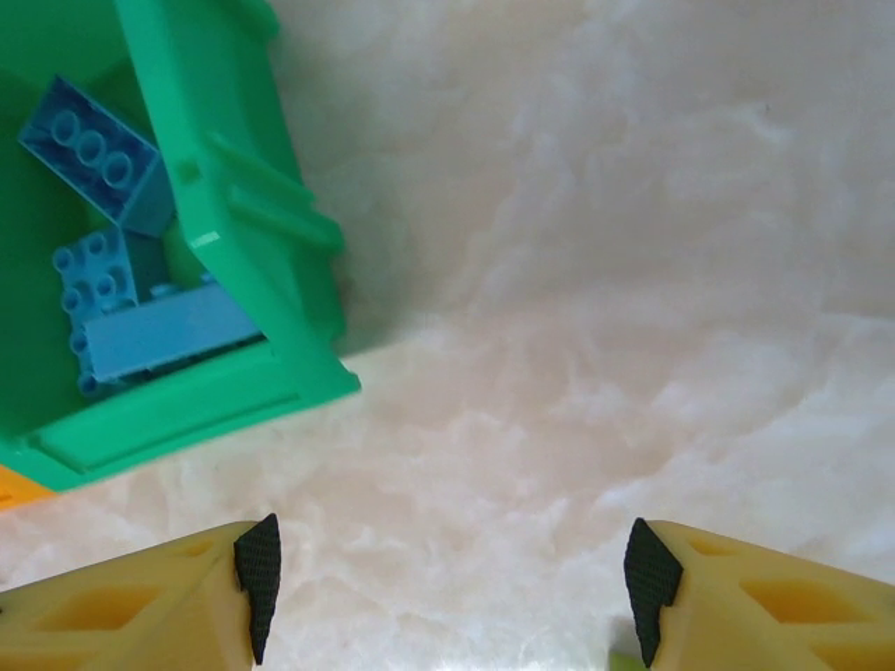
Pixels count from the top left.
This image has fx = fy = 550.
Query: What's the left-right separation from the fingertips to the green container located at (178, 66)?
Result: 2.6 inches to the left.
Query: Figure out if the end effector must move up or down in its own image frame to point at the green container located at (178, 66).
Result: Up.
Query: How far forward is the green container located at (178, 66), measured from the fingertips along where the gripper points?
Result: About 3.1 inches.
